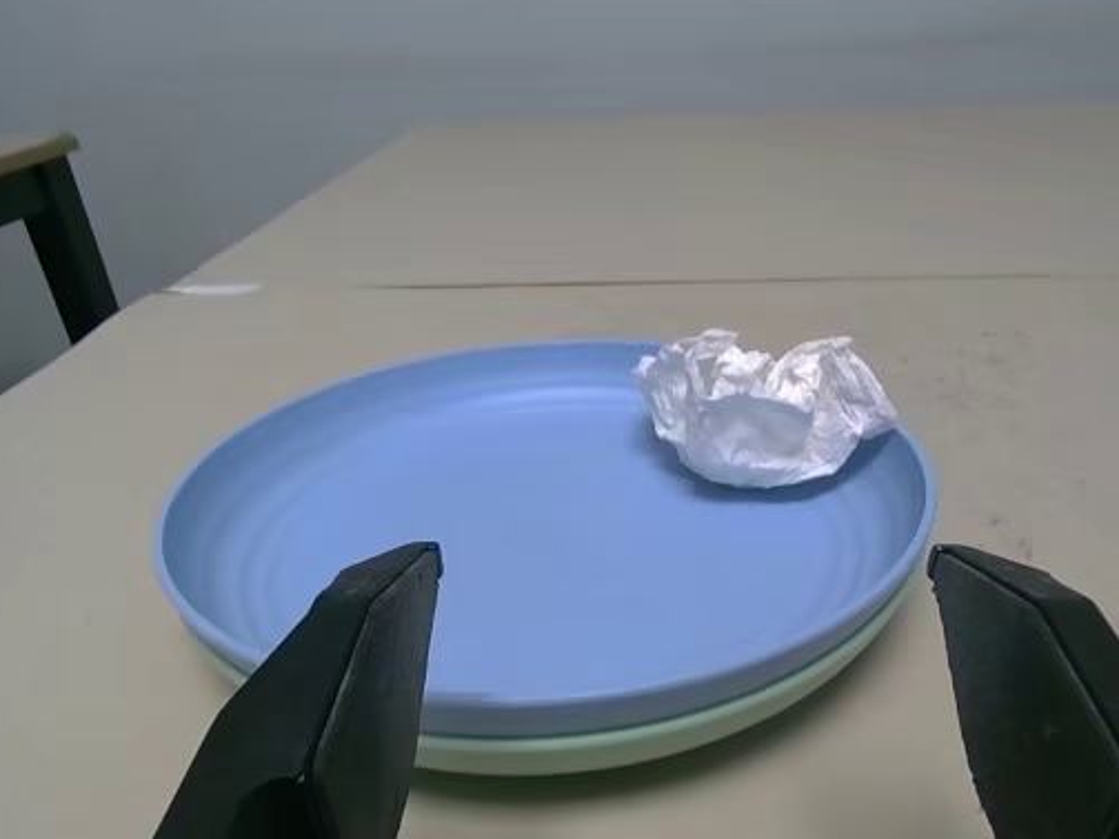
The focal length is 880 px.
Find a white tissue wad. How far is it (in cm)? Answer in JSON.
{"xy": [749, 418], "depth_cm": 23.5}
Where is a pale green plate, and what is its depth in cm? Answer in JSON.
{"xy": [567, 753], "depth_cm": 16.1}
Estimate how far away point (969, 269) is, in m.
0.46
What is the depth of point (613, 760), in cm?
16.3
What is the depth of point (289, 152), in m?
1.27
